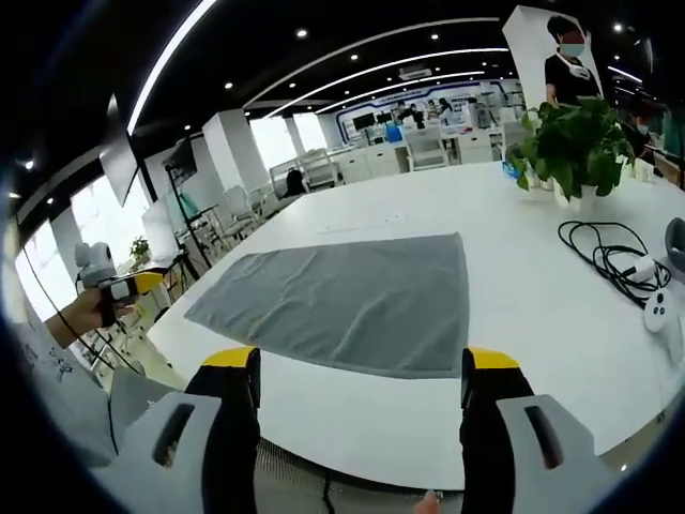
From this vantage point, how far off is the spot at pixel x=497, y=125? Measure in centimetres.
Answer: Approx. 227.3 cm
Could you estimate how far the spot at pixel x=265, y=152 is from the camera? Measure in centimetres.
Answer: Approx. 513.9 cm
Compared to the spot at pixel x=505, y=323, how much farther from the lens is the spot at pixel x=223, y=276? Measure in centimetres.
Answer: Approx. 42.8 cm
